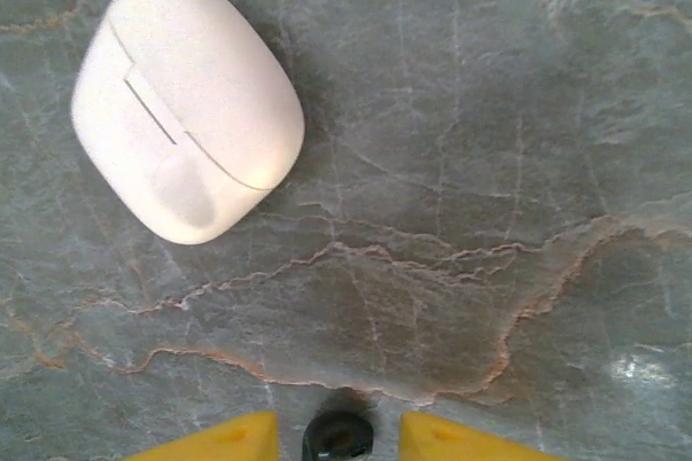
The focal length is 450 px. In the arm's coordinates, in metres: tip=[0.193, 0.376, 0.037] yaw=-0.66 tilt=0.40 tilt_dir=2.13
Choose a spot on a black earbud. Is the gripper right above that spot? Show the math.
Black earbud: at (333, 446)
Spot straight below the gripper: (367, 383)
Error right in the picture ≈ -0.005 m
Error up in the picture ≈ -0.013 m
Picture right, in the arm's axes = (cos(yaw), sin(yaw)) = (cos(-0.66), sin(-0.66)) = (0.790, -0.613)
Picture up, in the arm's axes = (-sin(yaw), cos(yaw)) = (0.613, 0.790)
Move = error right × picture right + error up × picture up = -0.005 × (0.790, -0.613) + (-0.013) × (0.613, 0.790) = (-0.012, -0.007) m
New position = tip + move = (0.193, 0.376) + (-0.012, -0.007) = (0.181, 0.369) m
Length of the move = √((-0.012)² + (-0.007)²) = 0.014 m
Lined up (within 0.02 m)? 0.014 < 0.02, so yes
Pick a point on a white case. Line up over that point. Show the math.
White case: at (189, 111)
Spot straight below the gripper: (367, 383)
Error right in the picture ≈ -0.028 m
Error up in the picture ≈ 0.063 m
Picture right, in the arm's axes = (cos(yaw), sin(yaw)) = (cos(-0.66), sin(-0.66)) = (0.790, -0.613)
Picture up, in the arm's axes = (-sin(yaw), cos(yaw)) = (0.613, 0.790)
Move = error right × picture right + error up × picture up = -0.028 × (0.790, -0.613) + 0.063 × (0.613, 0.790) = (0.016, 0.067) m
New position = tip + move = (0.193, 0.376) + (0.016, 0.067) = (0.209, 0.443) m
Length of the move = √(0.016² + 0.067²) = 0.069 m
Lined up to begin with (within 0.02 m)? 0.069 ≥ 0.02, so no
